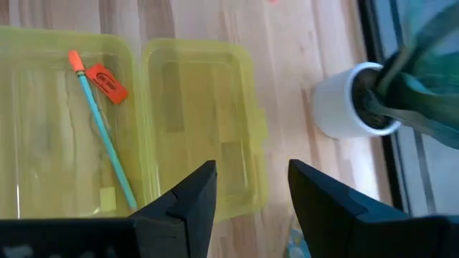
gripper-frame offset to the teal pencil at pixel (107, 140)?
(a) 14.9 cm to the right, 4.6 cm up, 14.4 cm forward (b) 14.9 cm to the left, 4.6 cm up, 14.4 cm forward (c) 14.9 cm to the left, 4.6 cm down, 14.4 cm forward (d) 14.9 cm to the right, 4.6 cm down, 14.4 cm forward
(c) 14.9 cm to the left, 4.6 cm down, 14.4 cm forward
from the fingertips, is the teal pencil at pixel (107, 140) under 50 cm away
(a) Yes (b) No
(a) Yes
